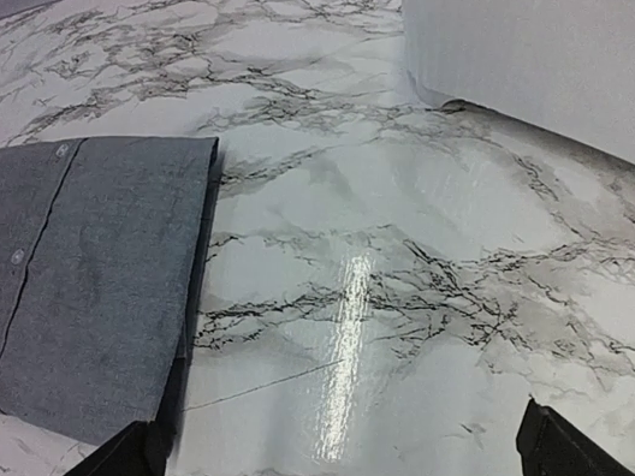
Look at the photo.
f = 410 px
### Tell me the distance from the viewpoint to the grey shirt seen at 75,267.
It's 231mm away.

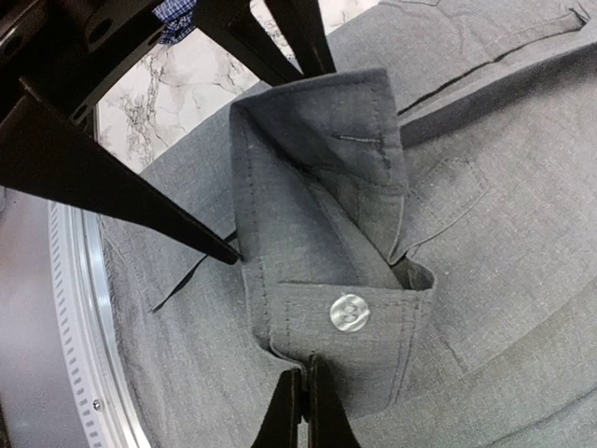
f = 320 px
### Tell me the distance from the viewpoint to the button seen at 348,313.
It's 96mm away.

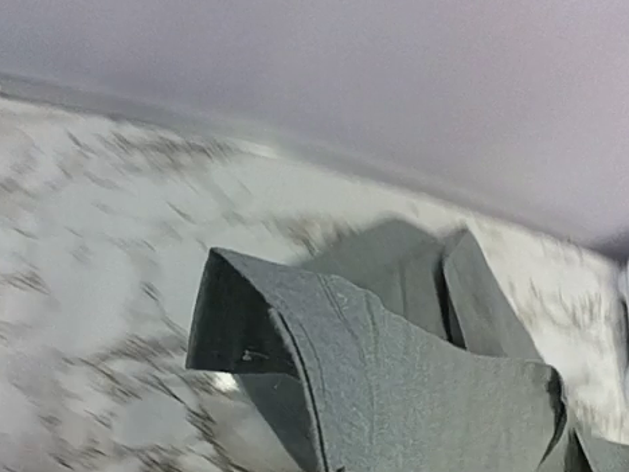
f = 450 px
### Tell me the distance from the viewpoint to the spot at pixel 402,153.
It's 449mm away.

